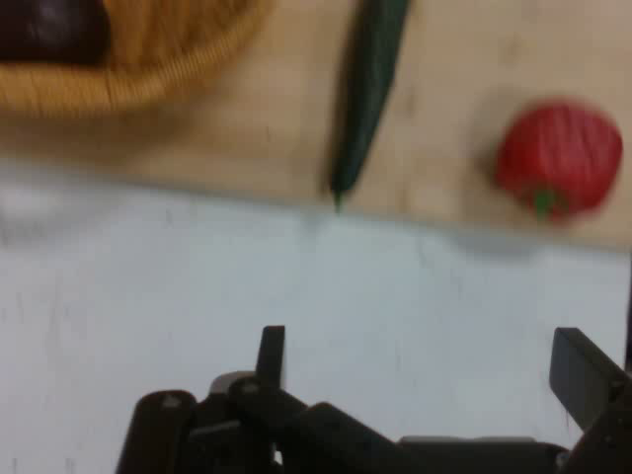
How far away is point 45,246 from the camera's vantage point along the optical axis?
1.367 ft

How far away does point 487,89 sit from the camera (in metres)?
0.441

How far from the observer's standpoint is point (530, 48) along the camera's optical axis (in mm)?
447

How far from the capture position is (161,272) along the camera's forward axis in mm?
416

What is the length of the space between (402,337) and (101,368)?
0.673 ft

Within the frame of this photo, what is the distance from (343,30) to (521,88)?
0.138 m

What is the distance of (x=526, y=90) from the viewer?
44.2 centimetres

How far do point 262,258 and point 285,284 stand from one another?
0.083ft

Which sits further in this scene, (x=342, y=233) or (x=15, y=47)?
(x=342, y=233)

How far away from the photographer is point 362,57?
1.375 ft

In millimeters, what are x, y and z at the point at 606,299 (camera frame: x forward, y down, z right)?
(425, 45, 204)

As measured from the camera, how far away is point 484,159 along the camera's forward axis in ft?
1.417

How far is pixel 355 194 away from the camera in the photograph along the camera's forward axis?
1.396 feet

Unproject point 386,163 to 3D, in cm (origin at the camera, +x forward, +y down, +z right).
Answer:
(43.0, -5.3, 5.0)

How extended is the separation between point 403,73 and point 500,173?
0.337 ft

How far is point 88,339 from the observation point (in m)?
0.407

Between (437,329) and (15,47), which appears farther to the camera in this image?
(437,329)

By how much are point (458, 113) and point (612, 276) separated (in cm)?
15.9

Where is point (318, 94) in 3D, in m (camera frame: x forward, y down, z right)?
(0.437, -0.104, 0.001)

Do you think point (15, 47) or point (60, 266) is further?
point (60, 266)

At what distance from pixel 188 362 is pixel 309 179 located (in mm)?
153
